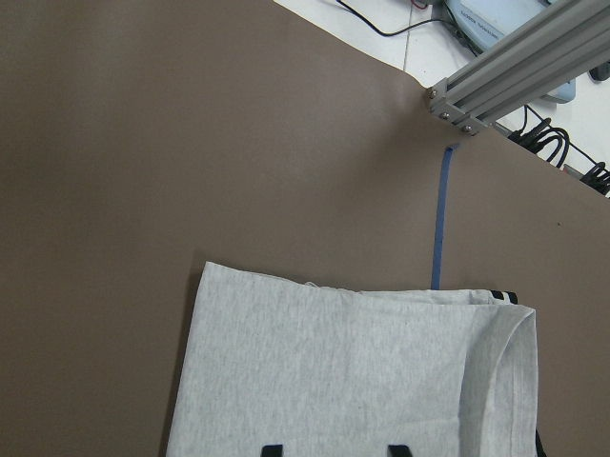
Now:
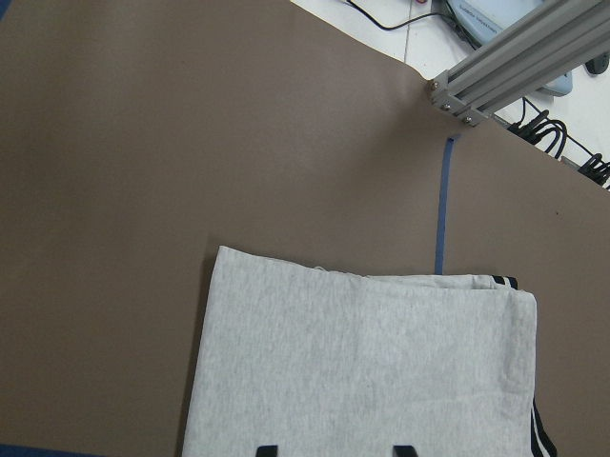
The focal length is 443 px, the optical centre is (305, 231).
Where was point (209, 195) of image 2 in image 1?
[195, 208]
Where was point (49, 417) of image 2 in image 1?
[20, 443]
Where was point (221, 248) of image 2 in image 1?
[207, 263]
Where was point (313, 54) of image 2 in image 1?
[307, 61]
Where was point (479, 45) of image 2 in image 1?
[481, 51]
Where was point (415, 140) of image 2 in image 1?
[412, 150]
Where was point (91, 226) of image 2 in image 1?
[70, 241]
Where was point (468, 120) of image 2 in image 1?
[467, 129]
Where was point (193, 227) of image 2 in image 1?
[178, 241]
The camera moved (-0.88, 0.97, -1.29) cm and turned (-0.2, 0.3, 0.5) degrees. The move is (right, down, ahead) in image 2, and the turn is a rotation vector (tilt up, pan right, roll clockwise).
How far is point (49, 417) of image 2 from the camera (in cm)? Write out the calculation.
Same point in image 1: (20, 443)
Lens distortion: small
Corrected for the turn = (20, 443) rotated by (0.2, -0.3, -0.5) degrees = (19, 444)
Shift in x = 19 - 49 = -30 px
Pixels from centre = 19 - 305 = -286 px
Depth = (focal length * move right - pixels from centre * move ahead) / shift = (443 * (-0.88) - (-286) * (-1.29)) / (-30) = (-389.84 - 368.94) / (-30) = -758.78 / (-30) = 25.3 cm
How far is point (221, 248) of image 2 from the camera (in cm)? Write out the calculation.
Same point in image 1: (207, 263)
Lens distortion: small
Corrected for the turn = (207, 263) rotated by (0.2, -0.3, -0.5) degrees = (205, 262)
Shift in x = 205 - 221 = -16 px
Pixels from centre = 205 - 305 = -100 px
Depth = (focal length * move right - pixels from centre * move ahead) / shift = (443 * (-0.88) - (-100) * (-1.29)) / (-16) = (-389.84 - 129) / (-16) = -518.84 / (-16) = 32.4 cm
